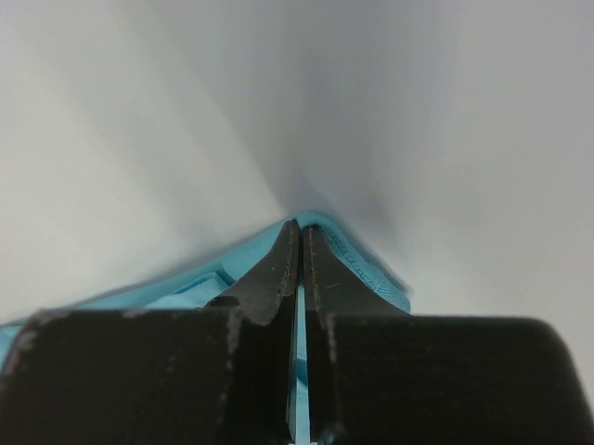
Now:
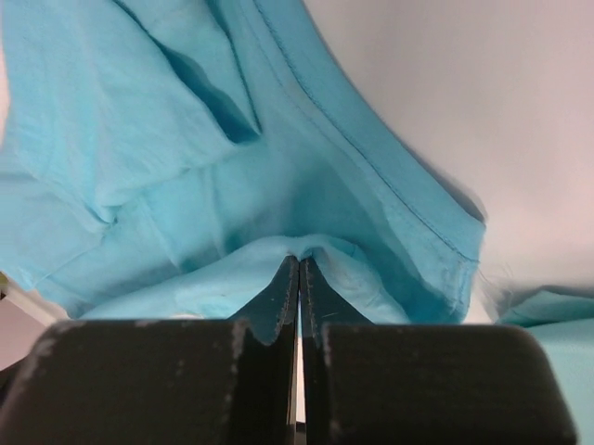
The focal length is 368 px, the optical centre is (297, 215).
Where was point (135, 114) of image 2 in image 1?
hidden
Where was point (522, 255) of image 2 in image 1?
out of view
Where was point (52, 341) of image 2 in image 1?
on the gripper
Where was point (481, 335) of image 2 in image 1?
on the gripper
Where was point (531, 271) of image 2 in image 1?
out of view
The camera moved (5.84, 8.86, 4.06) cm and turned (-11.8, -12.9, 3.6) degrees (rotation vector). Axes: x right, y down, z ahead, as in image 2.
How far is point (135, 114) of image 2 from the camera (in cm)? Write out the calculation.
Match in image 1: hidden, so can't triangulate
Depth by eye ≈ 17.5 cm
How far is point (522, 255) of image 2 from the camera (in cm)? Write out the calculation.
Match in image 1: out of view, so can't triangulate
Depth by eye ≈ 16.1 cm
